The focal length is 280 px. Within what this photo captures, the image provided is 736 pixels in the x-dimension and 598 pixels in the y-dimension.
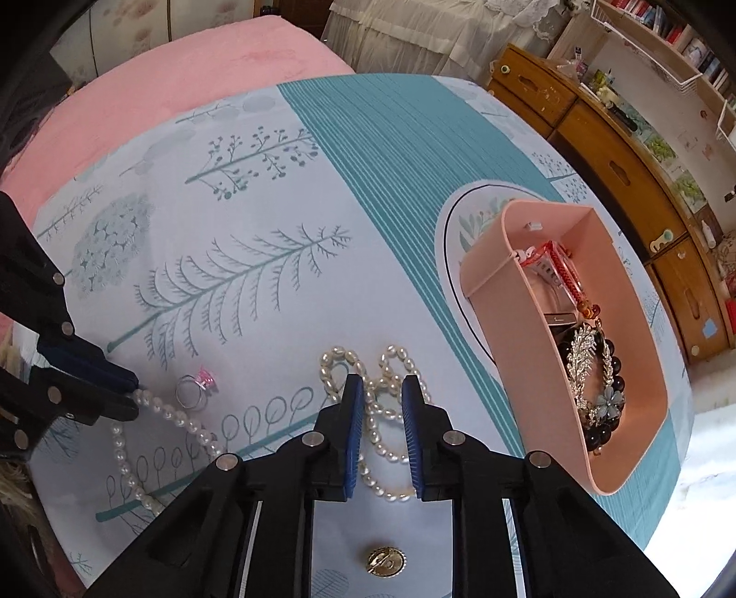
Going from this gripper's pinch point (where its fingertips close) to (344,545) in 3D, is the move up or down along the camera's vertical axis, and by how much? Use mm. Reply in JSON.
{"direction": "down", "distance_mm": 73}

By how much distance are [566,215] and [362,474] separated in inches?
8.52

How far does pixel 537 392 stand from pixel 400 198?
0.151 meters

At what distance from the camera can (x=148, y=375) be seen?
109 mm

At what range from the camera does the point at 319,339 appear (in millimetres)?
138

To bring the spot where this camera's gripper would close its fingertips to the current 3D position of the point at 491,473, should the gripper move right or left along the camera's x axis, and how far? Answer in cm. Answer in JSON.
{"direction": "right", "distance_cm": 2.8}

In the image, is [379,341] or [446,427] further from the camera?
[379,341]

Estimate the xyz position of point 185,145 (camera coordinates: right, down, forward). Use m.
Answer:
(-0.170, -0.149, 0.168)

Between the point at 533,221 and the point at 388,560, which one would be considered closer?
the point at 388,560

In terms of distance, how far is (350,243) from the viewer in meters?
0.162

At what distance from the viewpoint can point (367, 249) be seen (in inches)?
6.42

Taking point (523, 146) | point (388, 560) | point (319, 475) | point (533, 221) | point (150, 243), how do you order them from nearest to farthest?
point (319, 475)
point (388, 560)
point (150, 243)
point (533, 221)
point (523, 146)

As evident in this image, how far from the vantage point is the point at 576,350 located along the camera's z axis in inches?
5.57

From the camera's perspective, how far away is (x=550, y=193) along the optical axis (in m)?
0.244

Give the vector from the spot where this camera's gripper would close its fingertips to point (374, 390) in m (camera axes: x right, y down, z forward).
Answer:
(-0.004, -0.001, 0.005)

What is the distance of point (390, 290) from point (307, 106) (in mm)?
214

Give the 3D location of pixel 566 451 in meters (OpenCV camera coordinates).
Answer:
(0.092, 0.067, 0.107)

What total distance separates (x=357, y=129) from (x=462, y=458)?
0.252 meters

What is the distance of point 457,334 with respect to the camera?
0.155 meters

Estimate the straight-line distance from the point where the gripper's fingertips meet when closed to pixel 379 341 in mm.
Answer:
28

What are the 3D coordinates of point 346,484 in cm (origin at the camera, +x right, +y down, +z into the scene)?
(-1.0, 4.7, 6.9)

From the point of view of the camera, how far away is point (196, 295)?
13.1cm

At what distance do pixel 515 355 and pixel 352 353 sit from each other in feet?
0.279

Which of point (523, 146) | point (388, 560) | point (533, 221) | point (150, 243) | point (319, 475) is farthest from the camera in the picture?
point (523, 146)

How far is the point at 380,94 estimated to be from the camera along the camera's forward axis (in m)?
0.247

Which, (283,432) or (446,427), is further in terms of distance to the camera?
(283,432)

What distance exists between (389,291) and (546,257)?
108mm
